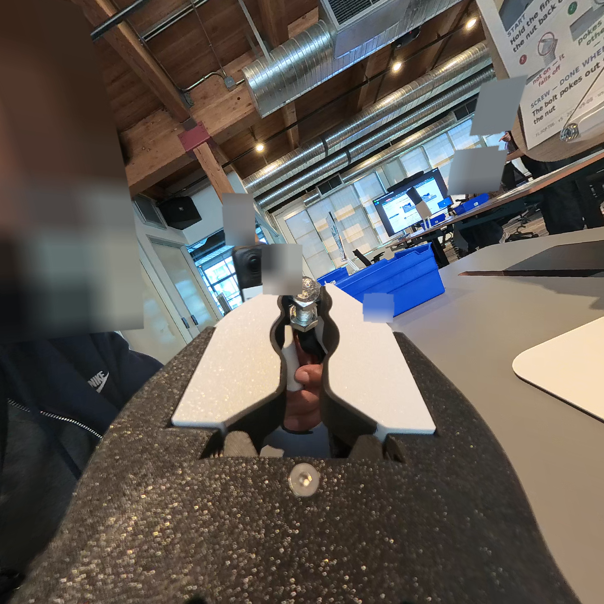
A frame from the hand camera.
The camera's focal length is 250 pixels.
Looking through the camera, the spot at (30, 424) is about 0.3 meters away.
Of the spot at (187, 8) and the spot at (191, 134), the camera is farther from the spot at (191, 134).
Comparing the spot at (320, 104) and the spot at (599, 426), the smaller distance from the camera belongs to the spot at (599, 426).
The vector from the spot at (191, 134) to the spot at (30, 424) has a length of 3.6 meters.
The estimated distance from the spot at (599, 426) to the spot at (279, 304) is 0.2 meters.
